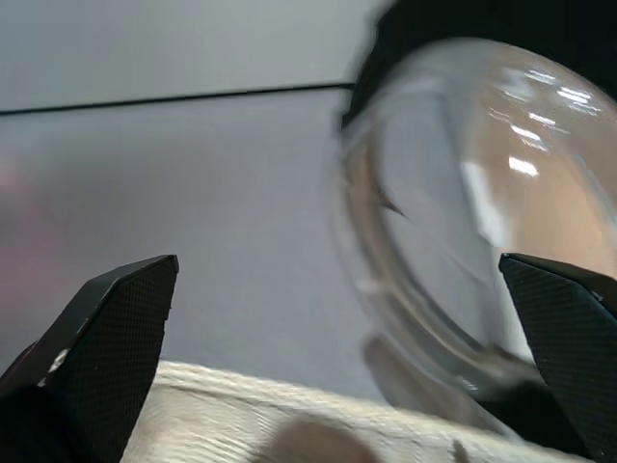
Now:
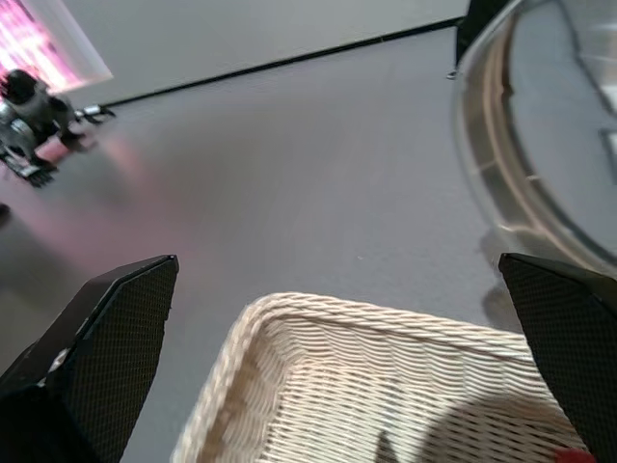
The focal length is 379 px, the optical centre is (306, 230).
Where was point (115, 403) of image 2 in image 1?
on the gripper
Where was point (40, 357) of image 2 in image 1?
on the gripper
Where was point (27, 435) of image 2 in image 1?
on the gripper
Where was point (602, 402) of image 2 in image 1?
on the gripper
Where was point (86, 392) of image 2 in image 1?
on the gripper
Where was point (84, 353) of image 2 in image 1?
on the gripper
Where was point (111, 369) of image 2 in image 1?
on the gripper
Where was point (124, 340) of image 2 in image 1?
on the gripper
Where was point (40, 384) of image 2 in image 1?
on the gripper
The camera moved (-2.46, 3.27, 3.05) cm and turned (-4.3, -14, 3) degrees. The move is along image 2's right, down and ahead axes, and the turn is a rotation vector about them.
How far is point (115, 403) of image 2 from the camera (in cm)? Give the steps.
Same point in image 1: it moves with the camera, so can't triangulate
Estimated depth ≈ 7.2 cm
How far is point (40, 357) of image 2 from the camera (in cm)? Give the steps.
Same point in image 1: it moves with the camera, so can't triangulate
Estimated depth ≈ 6.1 cm
